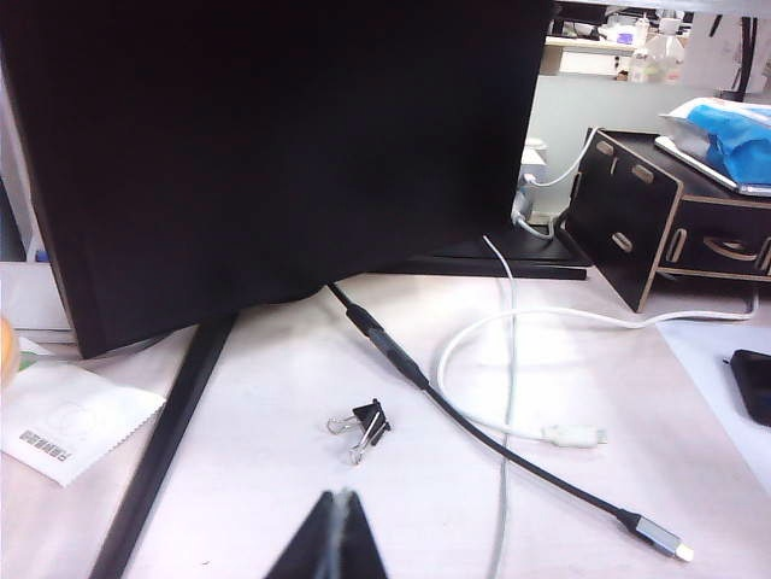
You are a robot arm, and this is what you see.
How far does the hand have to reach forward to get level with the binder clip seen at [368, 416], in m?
About 0.177m.

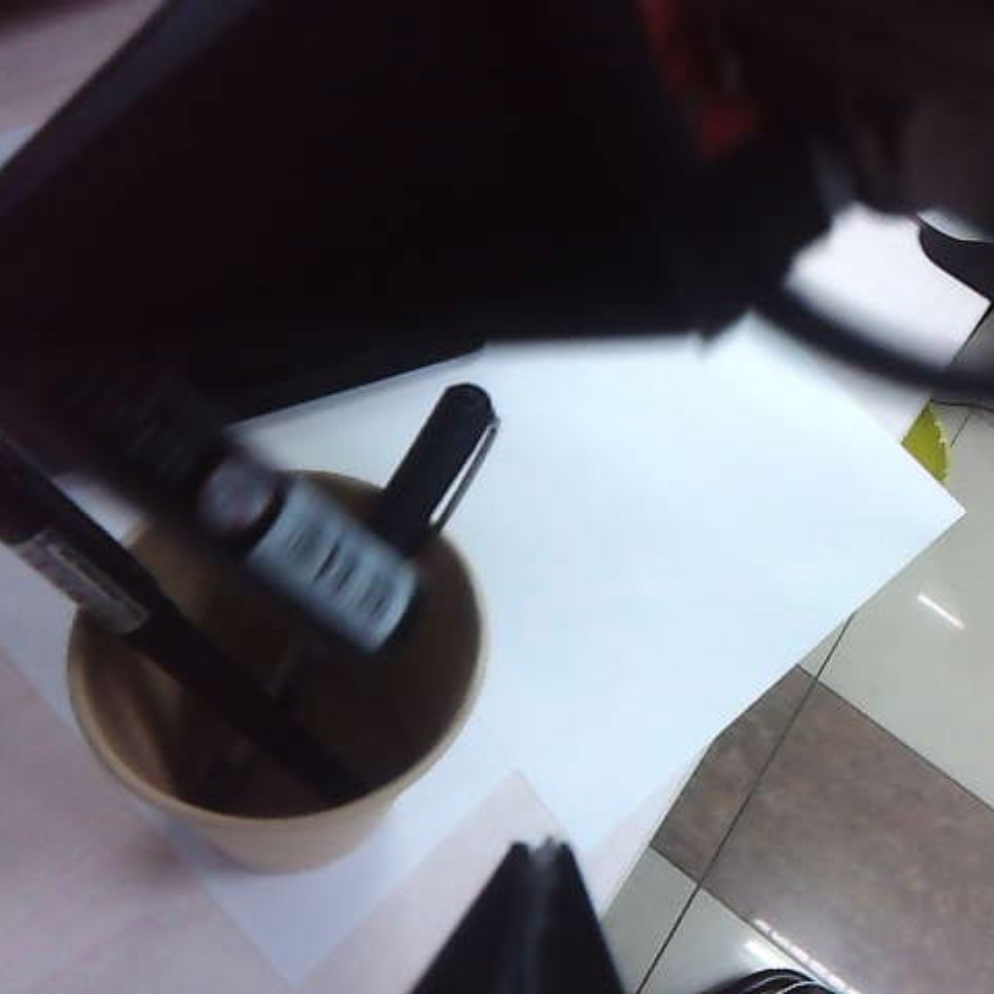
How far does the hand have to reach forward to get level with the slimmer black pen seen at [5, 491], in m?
About 0.065m.

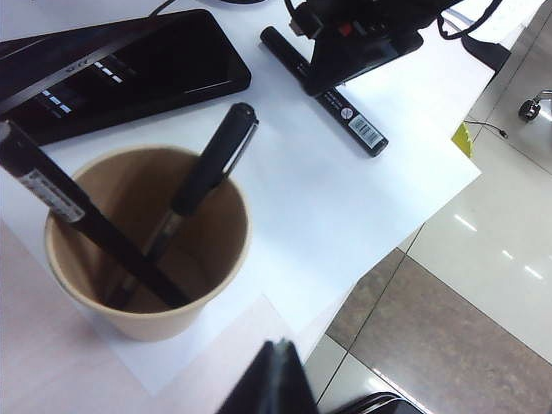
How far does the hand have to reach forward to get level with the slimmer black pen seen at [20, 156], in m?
About 0.067m.

